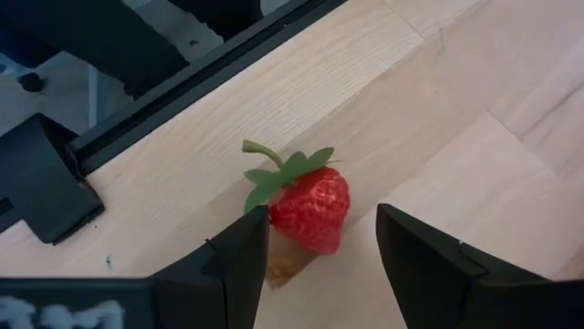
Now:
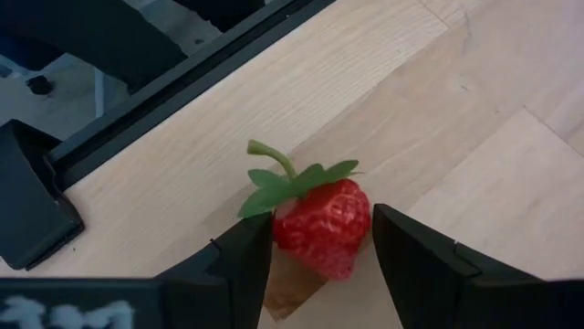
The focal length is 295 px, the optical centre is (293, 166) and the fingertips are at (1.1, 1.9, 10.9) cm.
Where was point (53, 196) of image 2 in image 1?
[77, 180]
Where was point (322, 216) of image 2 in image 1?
[309, 199]
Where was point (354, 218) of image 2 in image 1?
[336, 199]
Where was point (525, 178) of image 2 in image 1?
[485, 171]
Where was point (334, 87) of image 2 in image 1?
[325, 90]
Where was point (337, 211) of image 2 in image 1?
[321, 194]
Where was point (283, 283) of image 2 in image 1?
[279, 256]
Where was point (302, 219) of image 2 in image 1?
[293, 203]
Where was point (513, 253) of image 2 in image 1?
[475, 234]
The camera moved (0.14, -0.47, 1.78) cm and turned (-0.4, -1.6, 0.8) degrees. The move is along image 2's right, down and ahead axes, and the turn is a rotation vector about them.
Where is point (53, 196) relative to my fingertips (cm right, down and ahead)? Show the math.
Match in image 1: (77, 180)
Lens distortion: small
Without the rotation = (77, 180) rotated by (0.4, 1.6, -0.8) degrees = (90, 181)
Parallax in x = 90 - 53 = 37 px
Pixels from centre = 90 - 293 = -203 px
Depth = (focal length * move right - pixels from centre * move ahead) / parallax = (295 * 0.14 - (-203) * 1.78) / 37 = (41.3 - (-361.34)) / 37 = 402.64 / 37 = 10.9 cm
Right of the camera = (x - centre x) * depth / focal length = (53 - 293) * 10.9 / 295 = -8.9 cm
Down from the camera = (y - centre y) * depth / focal length = (196 - 166) * 10.9 / 295 = 1.1 cm
From the fingertips = (right, down, depth) - fingertips = (-8.9, 1.1, 10.9) - (1.1, 1.9, 10.9) = (-10.0, -0.8, 0.0) cm
Between the fingers? no
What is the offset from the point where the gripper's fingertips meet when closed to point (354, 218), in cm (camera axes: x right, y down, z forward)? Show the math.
Match in image 1: (336, 199)
Lens distortion: small
Without the rotation = (336, 199) rotated by (0.4, 1.6, -0.8) degrees = (345, 196)
Parallax in y = 196 - 218 = -22 px
Pixels from centre = 196 - 166 = 30 px
Depth = (focal length * move down - pixels from centre * move ahead) / parallax = (295 * (-0.47) - 30 * 1.78) / (-22) = (-138.65 - 53.4) / (-22) = -192.05 / (-22) = 8.7 cm
Right of the camera = (x - centre x) * depth / focal length = (354 - 293) * 8.7 / 295 = 1.8 cm
Down from the camera = (y - centre y) * depth / focal length = (218 - 166) * 8.7 / 295 = 1.5 cm
From the fingertips = (right, down, depth) - fingertips = (1.8, 1.5, 8.7) - (1.1, 1.9, 10.9) = (0.7, -0.4, -2.2) cm
Between the fingers? maybe
